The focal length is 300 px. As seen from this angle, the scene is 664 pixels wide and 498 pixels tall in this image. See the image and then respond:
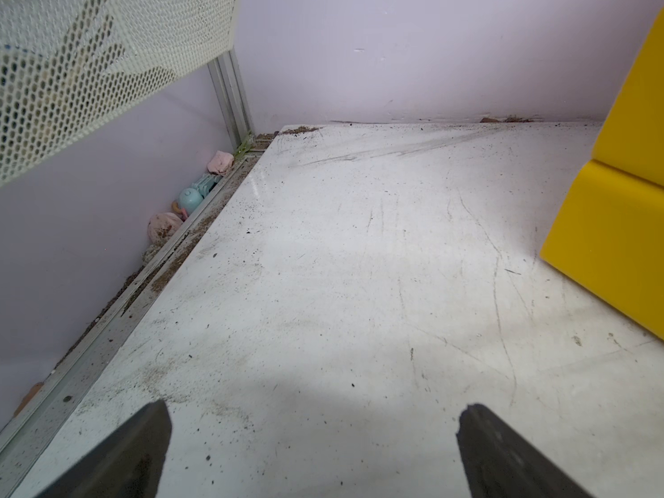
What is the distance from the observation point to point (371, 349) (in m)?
0.194

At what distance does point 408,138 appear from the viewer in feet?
1.247

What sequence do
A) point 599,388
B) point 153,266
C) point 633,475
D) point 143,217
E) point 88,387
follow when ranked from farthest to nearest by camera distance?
1. point 143,217
2. point 153,266
3. point 88,387
4. point 599,388
5. point 633,475

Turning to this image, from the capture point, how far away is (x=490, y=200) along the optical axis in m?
0.282

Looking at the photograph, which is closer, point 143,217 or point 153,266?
point 153,266

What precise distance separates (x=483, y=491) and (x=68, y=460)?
0.216 meters

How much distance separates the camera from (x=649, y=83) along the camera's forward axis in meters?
0.137

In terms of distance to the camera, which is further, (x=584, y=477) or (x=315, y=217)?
(x=315, y=217)

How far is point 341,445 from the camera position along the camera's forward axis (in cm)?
15.9

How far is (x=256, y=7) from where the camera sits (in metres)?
0.375

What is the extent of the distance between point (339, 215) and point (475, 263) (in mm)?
124

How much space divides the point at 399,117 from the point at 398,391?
0.351m

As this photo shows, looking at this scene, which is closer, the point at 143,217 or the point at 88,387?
the point at 88,387

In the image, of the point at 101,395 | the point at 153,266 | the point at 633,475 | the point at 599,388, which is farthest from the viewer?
the point at 153,266

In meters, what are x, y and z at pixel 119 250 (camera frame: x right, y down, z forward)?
(-0.226, 0.002, 0.309)

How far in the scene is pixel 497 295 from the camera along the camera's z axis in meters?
0.213

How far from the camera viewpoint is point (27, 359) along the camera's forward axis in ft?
0.783

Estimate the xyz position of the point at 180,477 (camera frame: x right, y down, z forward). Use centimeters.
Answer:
(-8.0, 11.3, 15.6)

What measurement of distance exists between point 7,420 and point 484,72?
55.7 cm

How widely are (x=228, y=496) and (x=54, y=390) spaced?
6.77 inches

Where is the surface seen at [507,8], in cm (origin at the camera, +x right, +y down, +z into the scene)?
(17.9, -23.0, 31.8)

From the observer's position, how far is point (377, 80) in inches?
15.51

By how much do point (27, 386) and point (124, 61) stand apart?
0.858ft
